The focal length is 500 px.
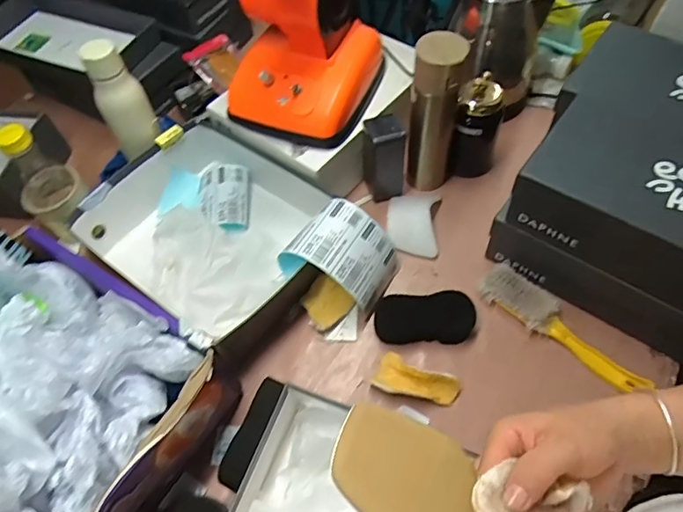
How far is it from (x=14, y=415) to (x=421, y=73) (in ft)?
1.891

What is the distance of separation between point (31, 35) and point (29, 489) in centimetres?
79.2

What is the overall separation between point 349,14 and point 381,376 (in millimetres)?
501

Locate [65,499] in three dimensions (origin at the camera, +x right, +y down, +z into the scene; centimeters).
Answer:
(-25.5, 22.4, 46.0)

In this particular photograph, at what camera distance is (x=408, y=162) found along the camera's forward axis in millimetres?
757

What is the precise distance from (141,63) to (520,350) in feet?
2.518

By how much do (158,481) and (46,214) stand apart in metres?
0.418

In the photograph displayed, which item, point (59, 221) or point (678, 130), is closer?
point (678, 130)

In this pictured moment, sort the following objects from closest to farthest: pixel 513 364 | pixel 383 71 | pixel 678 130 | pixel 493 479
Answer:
pixel 493 479 → pixel 678 130 → pixel 513 364 → pixel 383 71

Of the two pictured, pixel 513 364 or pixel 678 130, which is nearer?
pixel 678 130

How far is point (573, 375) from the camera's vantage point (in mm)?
683

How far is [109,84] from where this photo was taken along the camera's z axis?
66.9cm

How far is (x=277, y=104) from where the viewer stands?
67.2 cm

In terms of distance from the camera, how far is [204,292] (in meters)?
0.657

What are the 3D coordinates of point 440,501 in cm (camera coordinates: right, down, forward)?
(6.3, 15.6, 31.5)

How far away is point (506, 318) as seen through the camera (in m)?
0.667

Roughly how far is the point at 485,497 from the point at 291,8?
23.02 inches

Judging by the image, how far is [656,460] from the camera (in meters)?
0.346

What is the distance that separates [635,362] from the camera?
64.3cm

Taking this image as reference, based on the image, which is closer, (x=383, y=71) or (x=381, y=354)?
(x=381, y=354)

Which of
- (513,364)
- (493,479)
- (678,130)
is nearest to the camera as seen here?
(493,479)

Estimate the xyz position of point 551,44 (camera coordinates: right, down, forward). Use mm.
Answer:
(365, -368, 867)

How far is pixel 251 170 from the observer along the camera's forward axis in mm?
784
